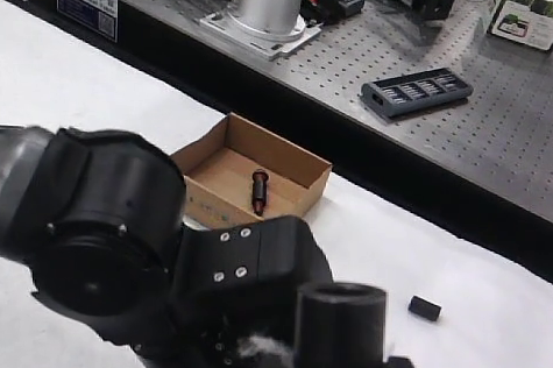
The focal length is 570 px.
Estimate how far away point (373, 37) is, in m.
0.97
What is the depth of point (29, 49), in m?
0.78
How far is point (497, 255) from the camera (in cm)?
75.0
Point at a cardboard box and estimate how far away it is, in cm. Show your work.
Pixel: (219, 163)
Opposite edges: (180, 150), (305, 212)
Size in the image = sqrt((305 - 180)^2 + (212 - 150)^2) = 140 px
Actual size ≈ 16.1 cm
Distance from the camera = focal length * actual size / size in the image = 570 * 16.1 / 140 = 65.5 cm
